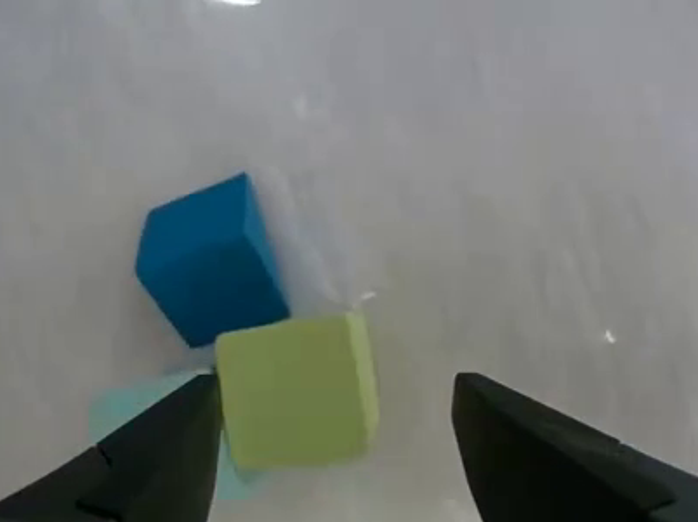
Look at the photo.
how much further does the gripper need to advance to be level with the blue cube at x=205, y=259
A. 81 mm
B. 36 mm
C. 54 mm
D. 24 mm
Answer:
B.
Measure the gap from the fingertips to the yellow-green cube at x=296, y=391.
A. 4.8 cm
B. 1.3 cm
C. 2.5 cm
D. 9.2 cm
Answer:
B.
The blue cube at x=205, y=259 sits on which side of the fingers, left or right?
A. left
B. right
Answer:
A.
